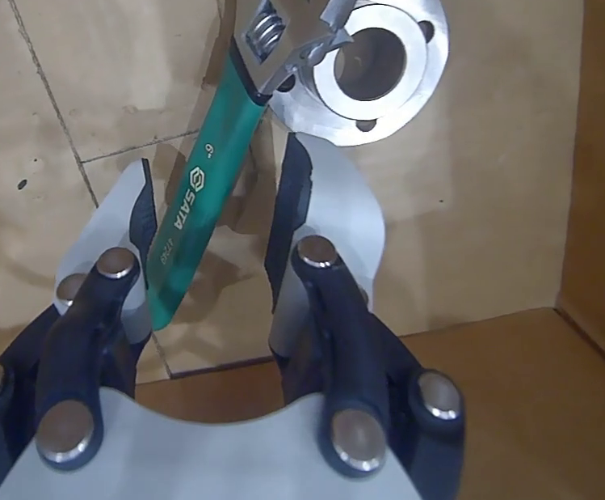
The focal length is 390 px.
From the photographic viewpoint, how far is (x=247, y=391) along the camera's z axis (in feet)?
0.583

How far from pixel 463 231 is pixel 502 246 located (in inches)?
0.75

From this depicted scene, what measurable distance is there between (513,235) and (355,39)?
10.4 cm

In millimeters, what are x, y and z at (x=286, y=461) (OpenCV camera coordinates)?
(-3, 30, 62)

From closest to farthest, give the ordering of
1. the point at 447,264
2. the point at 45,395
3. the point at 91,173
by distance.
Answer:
1. the point at 45,395
2. the point at 91,173
3. the point at 447,264

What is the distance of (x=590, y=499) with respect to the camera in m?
0.135

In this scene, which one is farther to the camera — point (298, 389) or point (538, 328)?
point (538, 328)

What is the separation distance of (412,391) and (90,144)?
115mm

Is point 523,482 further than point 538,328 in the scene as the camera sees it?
No

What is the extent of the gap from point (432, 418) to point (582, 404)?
11.3 cm

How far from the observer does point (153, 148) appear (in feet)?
0.399

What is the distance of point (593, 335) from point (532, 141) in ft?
0.272

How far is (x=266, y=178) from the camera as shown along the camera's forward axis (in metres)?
0.137

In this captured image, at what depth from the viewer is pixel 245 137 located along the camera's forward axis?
10.5 centimetres

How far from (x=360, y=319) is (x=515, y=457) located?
106 millimetres

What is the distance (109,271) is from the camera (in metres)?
0.080

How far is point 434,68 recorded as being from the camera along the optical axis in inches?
4.45

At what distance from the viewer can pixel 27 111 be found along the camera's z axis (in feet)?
0.351

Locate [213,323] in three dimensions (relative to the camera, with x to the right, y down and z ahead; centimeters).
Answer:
(-3.8, 3.1, 17.0)

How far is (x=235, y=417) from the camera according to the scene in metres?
0.170

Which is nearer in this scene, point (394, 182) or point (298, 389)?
point (298, 389)

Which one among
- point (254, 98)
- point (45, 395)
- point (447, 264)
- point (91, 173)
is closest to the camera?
point (45, 395)

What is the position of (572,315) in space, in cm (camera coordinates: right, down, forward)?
(11.0, 2.6, 18.3)
